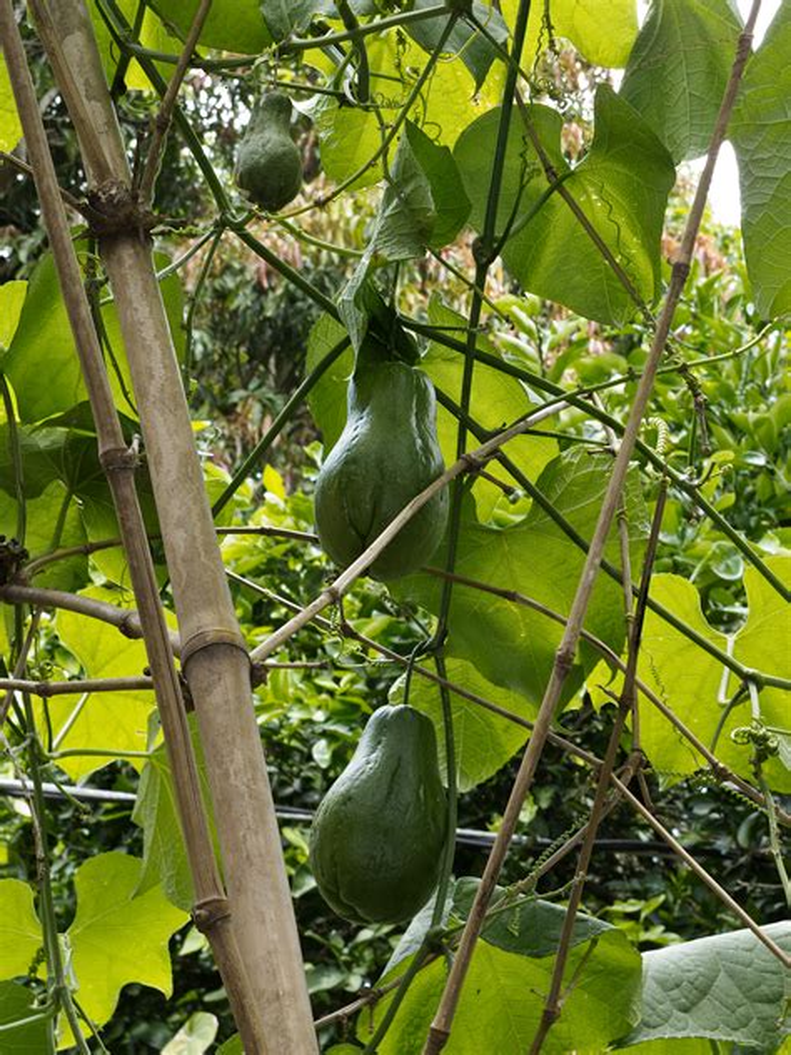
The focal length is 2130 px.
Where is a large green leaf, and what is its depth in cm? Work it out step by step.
Pixel: (521, 990)
Edges: (357, 1024), (638, 967)
Apparent span = sqrt((638 - 357)^2 + (1024 - 967)^2) = 287 px
Actual span: about 20.0 cm
Depth = focal length * actual span / apparent span = 2130 * 20.0 / 287 = 148.4 cm
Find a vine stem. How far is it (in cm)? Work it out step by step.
Pixel: (639, 685)
Edges: (426, 568), (790, 815)
Apparent span = sqrt((790 - 426)^2 + (815 - 568)^2) = 440 px
Actual span: about 28.6 cm
Depth = focal length * actual span / apparent span = 2130 * 28.6 / 440 = 138.4 cm
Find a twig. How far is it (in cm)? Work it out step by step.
Pixel: (606, 778)
Edges: (536, 1054), (661, 493)
Apparent span = sqrt((661 - 536)^2 + (1054 - 493)^2) = 575 px
Actual span: about 35.7 cm
Depth = focal length * actual span / apparent span = 2130 * 35.7 / 575 = 132.2 cm
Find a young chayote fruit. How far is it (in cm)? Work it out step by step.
Pixel: (382, 471)
Edges: (372, 576), (394, 361)
Apparent span = sqrt((394 - 372)^2 + (576 - 361)^2) = 216 px
Actual span: about 12.9 cm
Depth = focal length * actual span / apparent span = 2130 * 12.9 / 216 = 127.2 cm
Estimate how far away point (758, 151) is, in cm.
144.1
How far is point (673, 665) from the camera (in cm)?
161.5
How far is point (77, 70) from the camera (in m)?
1.20
